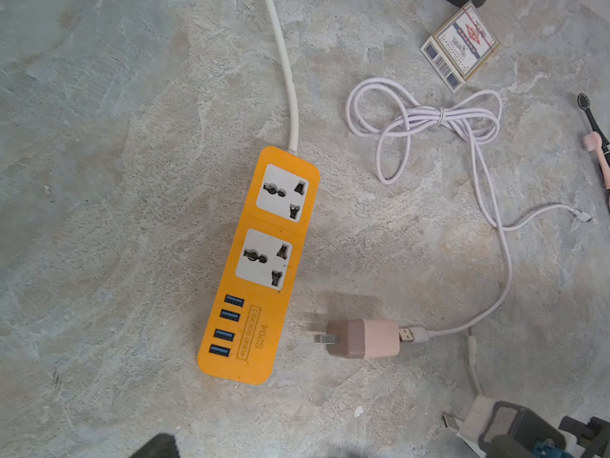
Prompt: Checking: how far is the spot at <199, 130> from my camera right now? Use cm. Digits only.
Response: 26.4

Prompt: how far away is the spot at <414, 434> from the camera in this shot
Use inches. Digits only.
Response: 9.9

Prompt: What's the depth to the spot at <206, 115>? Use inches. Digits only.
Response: 10.6

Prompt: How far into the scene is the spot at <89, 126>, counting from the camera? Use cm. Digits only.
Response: 24.2

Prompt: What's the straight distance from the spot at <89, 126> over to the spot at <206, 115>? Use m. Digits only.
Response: 0.076

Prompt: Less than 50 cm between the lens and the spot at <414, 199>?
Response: yes

